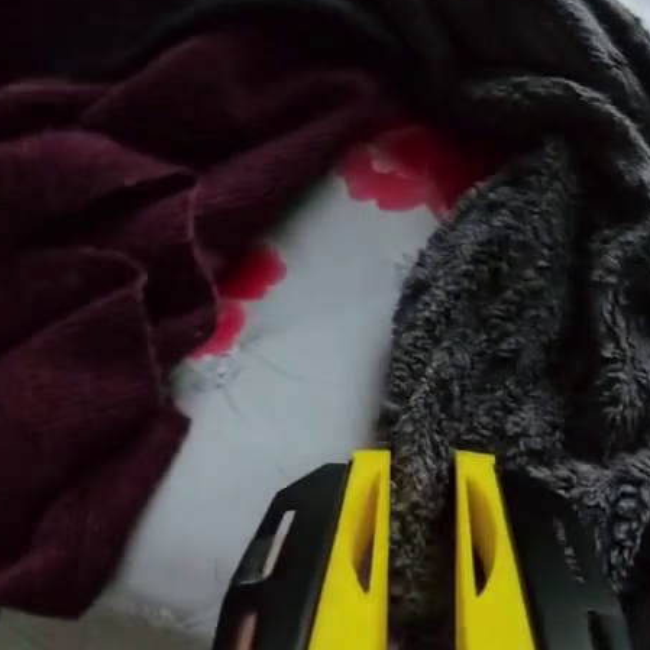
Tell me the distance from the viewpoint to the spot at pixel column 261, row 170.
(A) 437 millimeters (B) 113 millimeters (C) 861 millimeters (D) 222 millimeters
D
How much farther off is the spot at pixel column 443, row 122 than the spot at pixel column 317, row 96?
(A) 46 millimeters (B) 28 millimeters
A
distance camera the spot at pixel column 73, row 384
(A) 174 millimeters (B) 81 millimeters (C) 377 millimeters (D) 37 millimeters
A
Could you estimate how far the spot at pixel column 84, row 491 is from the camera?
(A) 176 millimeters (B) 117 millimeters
A
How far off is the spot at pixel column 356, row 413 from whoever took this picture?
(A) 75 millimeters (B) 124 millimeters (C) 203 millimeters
C
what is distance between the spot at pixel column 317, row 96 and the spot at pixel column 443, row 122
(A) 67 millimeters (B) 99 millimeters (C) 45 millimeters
B
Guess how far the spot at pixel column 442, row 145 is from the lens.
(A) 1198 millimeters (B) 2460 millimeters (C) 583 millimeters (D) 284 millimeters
D
